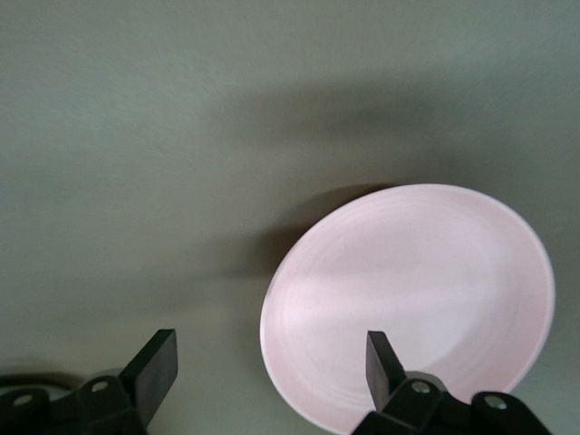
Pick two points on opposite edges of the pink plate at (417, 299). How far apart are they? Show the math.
Physical size ~ 19.6 cm
Opposite edges: (260, 339), (550, 263)
Apparent size = sqrt((550 - 260)**2 + (339 - 263)**2) = 300 px
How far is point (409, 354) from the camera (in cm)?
27.2
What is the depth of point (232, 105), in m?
0.21
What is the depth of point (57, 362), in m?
0.26
